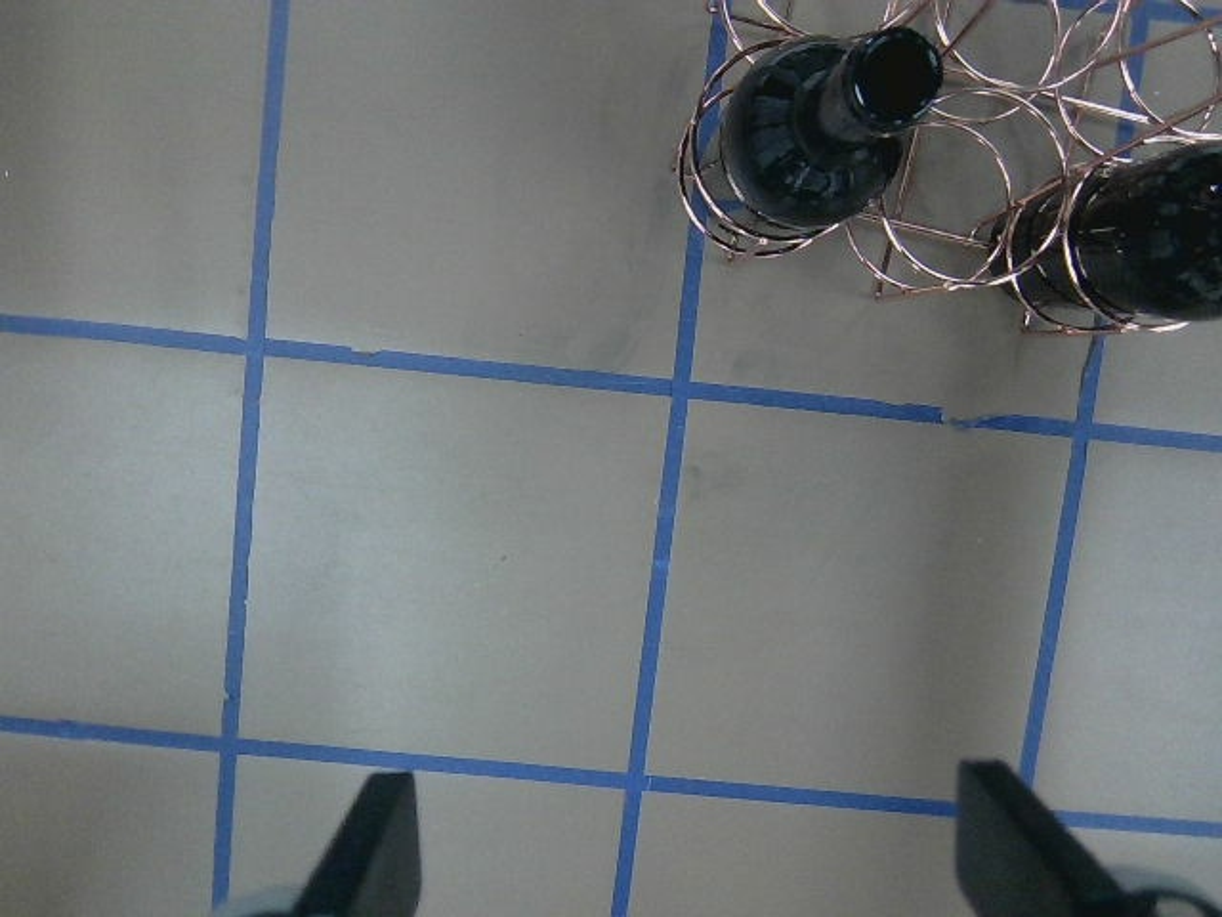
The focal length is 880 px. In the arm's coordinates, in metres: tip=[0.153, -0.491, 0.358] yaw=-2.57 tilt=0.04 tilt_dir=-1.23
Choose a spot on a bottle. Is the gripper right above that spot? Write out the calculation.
Bottle: pixel (808, 148)
Spot straight below the gripper: (632, 526)
Error right in the picture ≈ 0.063 m
Error up in the picture ≈ 0.162 m
Picture right, in the arm's axes = (cos(yaw), sin(yaw)) = (cos(-2.57), sin(-2.57)) = (-0.841, -0.541)
Picture up, in the arm's axes = (-sin(yaw), cos(yaw)) = (0.541, -0.841)
Move = error right · picture right + error up · picture up = 0.063 · (-0.841, -0.541) + 0.162 · (0.541, -0.841) = (0.035, -0.170) m
Goal = tip + move = (0.153, -0.491) + (0.035, -0.170) = (0.188, -0.661) m
Length of the move = √(0.035² + (-0.170)²) = 0.174 m
Lined up (within 0.02 m)? 0.174 ≥ 0.02, so no
